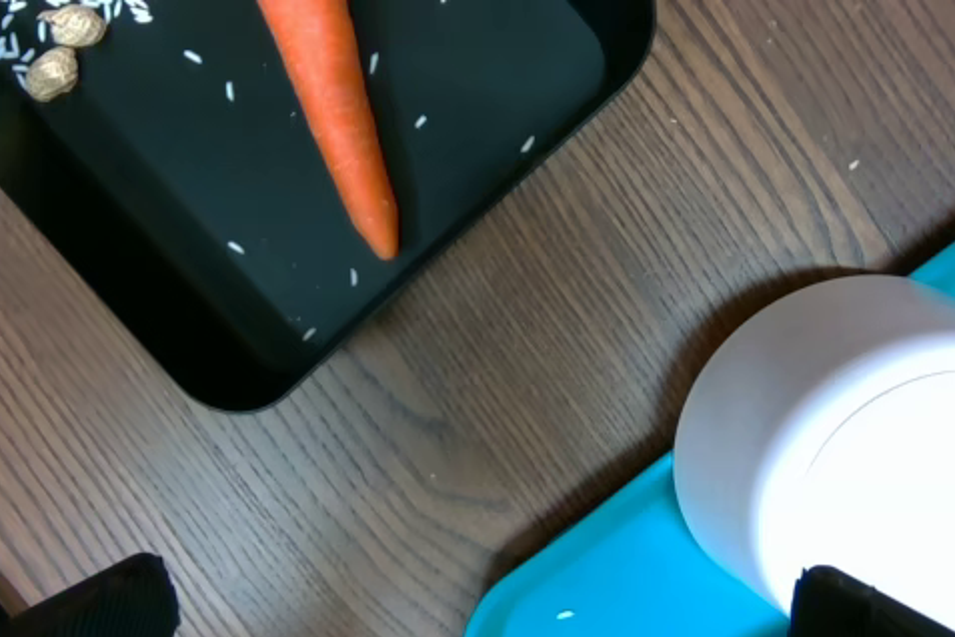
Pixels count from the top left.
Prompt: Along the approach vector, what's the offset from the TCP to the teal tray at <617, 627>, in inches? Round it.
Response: Approximately 4 inches.

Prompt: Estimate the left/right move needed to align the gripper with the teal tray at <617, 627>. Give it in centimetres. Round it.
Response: It comes to 5 centimetres right.

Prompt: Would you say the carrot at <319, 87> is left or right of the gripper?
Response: The carrot at <319, 87>? left.

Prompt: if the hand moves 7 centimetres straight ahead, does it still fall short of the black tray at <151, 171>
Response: Yes

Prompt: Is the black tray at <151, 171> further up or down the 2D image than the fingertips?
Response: In the 2D image, the black tray at <151, 171> appears further up.

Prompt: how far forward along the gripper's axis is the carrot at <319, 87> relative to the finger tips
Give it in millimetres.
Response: Approximately 153 millimetres.

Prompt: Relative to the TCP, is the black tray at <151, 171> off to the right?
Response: No

